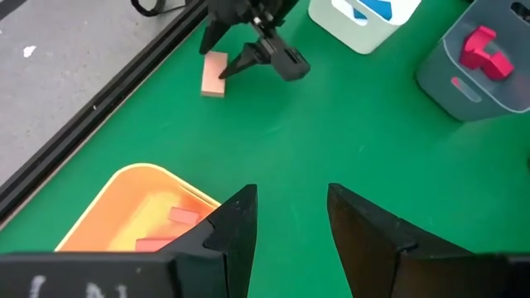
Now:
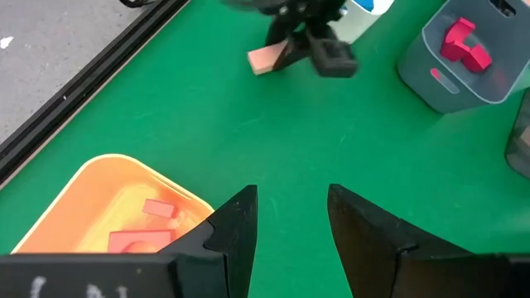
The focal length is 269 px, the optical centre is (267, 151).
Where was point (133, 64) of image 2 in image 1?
[158, 74]
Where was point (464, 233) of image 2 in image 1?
[488, 244]
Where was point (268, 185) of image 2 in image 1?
[289, 193]
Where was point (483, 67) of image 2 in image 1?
[504, 75]
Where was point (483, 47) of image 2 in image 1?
[504, 55]
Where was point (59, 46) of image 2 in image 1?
[78, 55]
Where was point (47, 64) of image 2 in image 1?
[67, 71]
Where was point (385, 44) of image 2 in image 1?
[404, 53]
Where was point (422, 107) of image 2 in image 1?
[442, 115]
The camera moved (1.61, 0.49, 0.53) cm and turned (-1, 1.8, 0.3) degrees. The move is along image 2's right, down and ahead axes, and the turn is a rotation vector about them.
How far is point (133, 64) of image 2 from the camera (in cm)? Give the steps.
In image 1: (158, 74)
Lens distortion: small
Without the rotation = (158, 74) rotated by (1, -1.8, -0.3) degrees = (147, 68)
Disparity in x = 147 − 133 = 14 px
Pixels from centre = 147 − 267 = -120 px
Depth = (focal length × move right − pixels from centre × move ahead) / disparity = (269 × 1.61 − (-120) × 0.53) / 14 = (433.09 − (-63.6)) / 14 = 496.69 / 14 = 35.5 cm
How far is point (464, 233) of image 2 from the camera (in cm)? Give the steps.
In image 1: (488, 244)
Lens distortion: small
Without the rotation = (488, 244) rotated by (1, -1.8, -0.3) degrees = (473, 235)
Disparity in x = 473 − 464 = 9 px, too small to triangulate
Depth ≈ 38.6 cm
